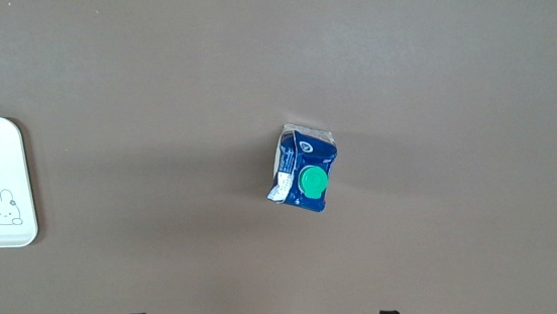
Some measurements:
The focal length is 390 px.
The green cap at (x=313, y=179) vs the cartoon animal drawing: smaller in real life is the green cap.
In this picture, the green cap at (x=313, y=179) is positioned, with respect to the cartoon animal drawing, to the right.
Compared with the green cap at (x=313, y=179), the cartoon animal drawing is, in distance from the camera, farther.
